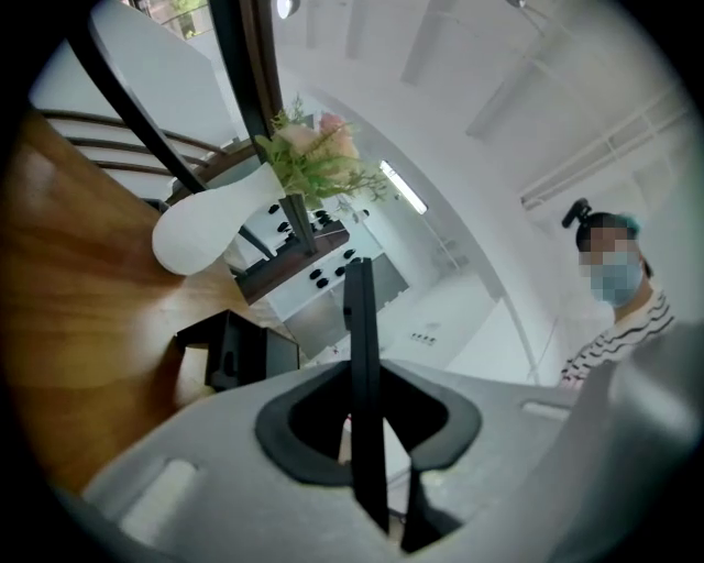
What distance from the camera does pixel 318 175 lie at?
7.02 inches

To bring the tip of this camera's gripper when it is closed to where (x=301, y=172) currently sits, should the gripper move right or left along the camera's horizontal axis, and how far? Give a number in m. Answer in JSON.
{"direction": "left", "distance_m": 0.080}

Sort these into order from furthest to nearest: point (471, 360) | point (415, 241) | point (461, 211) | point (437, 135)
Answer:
point (415, 241) → point (437, 135) → point (461, 211) → point (471, 360)

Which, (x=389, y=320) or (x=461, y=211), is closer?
(x=461, y=211)

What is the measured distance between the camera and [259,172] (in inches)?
7.23

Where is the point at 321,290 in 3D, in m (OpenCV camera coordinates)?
(-0.734, 0.203, 3.079)

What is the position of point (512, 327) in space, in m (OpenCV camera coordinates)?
(1.487, 0.464, 1.270)

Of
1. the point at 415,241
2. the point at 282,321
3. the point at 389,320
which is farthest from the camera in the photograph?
the point at 415,241

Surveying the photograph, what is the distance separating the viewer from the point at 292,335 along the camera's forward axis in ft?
9.21

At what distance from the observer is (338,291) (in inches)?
123.50

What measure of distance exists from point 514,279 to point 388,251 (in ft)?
7.87

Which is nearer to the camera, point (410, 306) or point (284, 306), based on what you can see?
point (284, 306)

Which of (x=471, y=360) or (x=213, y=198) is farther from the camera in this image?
(x=471, y=360)

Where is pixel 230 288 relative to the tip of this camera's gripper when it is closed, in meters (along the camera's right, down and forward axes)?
(-0.306, -0.034, 0.213)

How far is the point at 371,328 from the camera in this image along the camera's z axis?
0.361 feet

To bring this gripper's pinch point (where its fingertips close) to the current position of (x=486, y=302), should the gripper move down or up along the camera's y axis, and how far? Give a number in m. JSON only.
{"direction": "down", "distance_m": 0.183}

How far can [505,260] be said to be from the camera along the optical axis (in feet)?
4.38

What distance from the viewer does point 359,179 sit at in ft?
0.64

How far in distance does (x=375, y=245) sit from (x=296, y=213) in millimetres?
2927

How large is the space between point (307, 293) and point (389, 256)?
71.23 inches

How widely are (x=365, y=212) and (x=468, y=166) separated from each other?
5.017 ft

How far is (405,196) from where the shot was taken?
277.7 cm

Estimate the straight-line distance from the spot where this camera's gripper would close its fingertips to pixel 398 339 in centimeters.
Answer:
227.7

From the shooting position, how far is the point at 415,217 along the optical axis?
3.63 m

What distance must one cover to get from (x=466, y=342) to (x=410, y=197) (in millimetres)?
2465

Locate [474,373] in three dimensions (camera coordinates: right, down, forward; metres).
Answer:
(0.939, 0.772, 1.110)

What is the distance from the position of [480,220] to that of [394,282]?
2158mm
